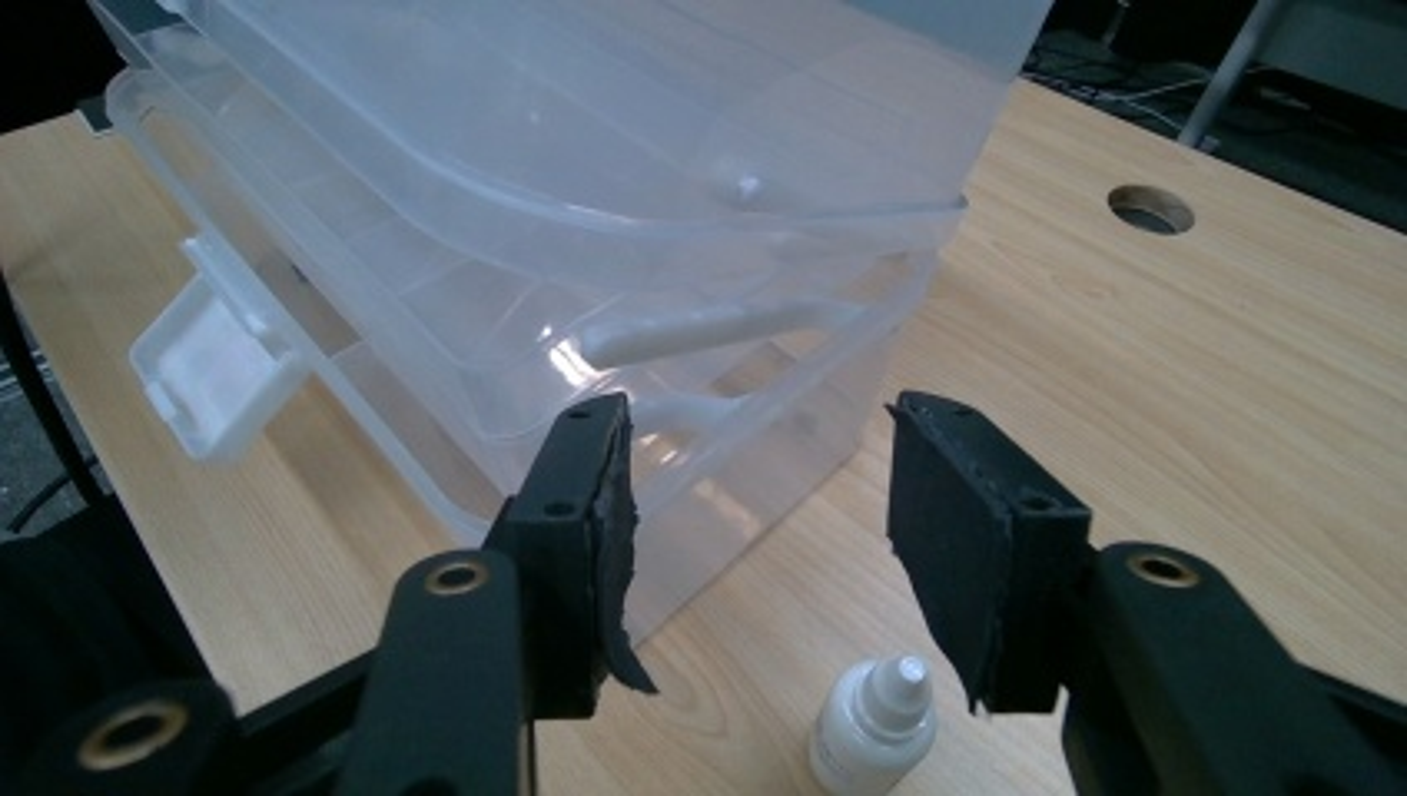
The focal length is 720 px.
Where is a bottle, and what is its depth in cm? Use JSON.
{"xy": [871, 728], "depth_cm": 19.0}
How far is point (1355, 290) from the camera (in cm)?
38.9
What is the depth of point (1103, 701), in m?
0.066
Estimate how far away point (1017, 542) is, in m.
0.071
